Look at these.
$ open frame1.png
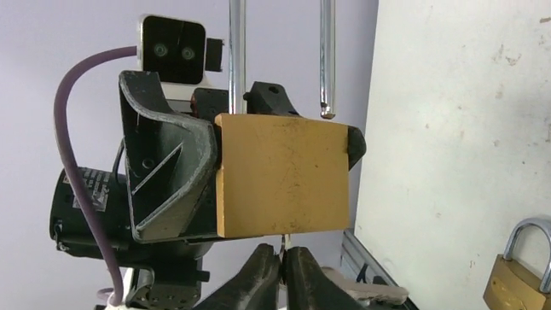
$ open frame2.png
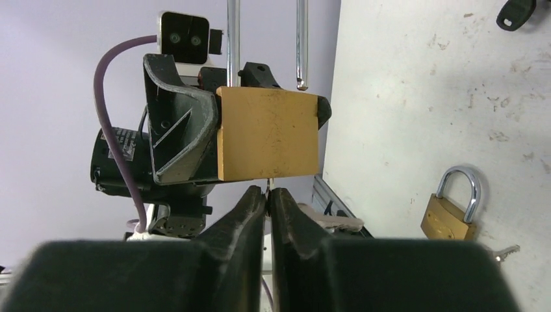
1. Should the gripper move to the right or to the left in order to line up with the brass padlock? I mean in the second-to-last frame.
Right
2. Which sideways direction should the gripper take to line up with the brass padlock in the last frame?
Right
